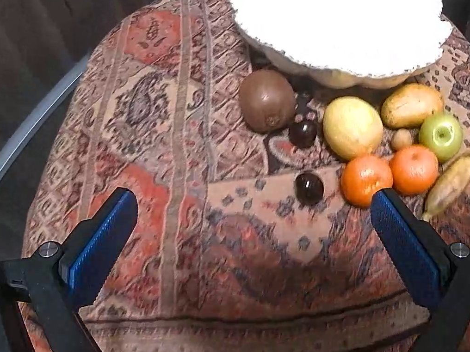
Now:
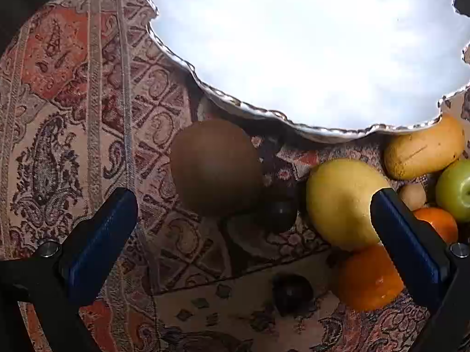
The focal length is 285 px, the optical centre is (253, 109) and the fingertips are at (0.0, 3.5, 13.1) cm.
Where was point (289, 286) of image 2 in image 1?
[307, 179]
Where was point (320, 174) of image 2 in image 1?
[333, 106]
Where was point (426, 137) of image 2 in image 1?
[409, 95]
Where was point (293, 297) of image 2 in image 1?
[310, 188]
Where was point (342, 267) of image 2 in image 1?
[344, 167]
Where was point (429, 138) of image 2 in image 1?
[411, 96]
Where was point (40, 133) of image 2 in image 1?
[140, 82]
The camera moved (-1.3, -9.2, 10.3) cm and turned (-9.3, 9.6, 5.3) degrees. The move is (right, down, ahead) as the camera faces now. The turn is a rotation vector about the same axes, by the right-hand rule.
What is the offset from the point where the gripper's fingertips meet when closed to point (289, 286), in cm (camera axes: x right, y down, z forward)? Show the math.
In image 1: (307, 179)
Lens distortion: too large to triangulate
Depth by eye: about 14.7 cm
Right of the camera: about 2.2 cm
Down from the camera: about 10.7 cm
Offset = (right, down, depth) - fingertips = (2.2, 10.7, 14.7) - (0.0, 3.5, 13.1) = (2.2, 7.2, 1.6) cm
Would the fingertips close on that exact spot? no
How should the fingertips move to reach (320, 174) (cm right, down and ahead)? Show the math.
In image 1: (333, 106)
Lens distortion: small
Without the rotation = (333, 106) rotated by (9.3, -9.6, -5.3) degrees = (281, 55)
Parallax in y = 55 - 174 = -119 px
Pixels from centre = 55 - 109 = -54 px
Depth = (focal length * move down - pixels from centre * move ahead) / parallax = (285 * (-9.2) - (-54) * 10.3) / (-119) = (-2622 - (-556.2)) / (-119) = -2065.8 / (-119) = 17.4 cm
Right of the camera: about 4.2 cm
Down from the camera: about 4.1 cm
Offset = (right, down, depth) - fingertips = (4.2, 4.1, 17.4) - (0.0, 3.5, 13.1) = (4.2, 0.6, 4.3) cm
Would the fingertips close on that exact spot? no
